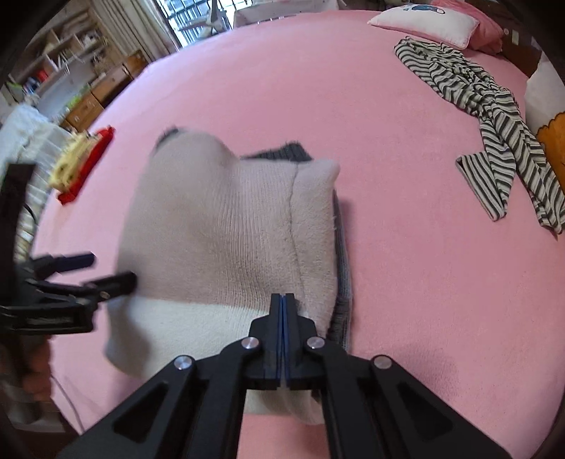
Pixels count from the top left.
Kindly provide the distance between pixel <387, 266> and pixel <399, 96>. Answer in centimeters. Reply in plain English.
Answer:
The Euclidean distance from pixel <387, 266> to pixel <399, 96> measures 28.8 cm.
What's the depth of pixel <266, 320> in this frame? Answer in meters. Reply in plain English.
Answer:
The distance between the lens and pixel <266, 320> is 0.100 m.
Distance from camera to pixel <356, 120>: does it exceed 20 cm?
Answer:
yes
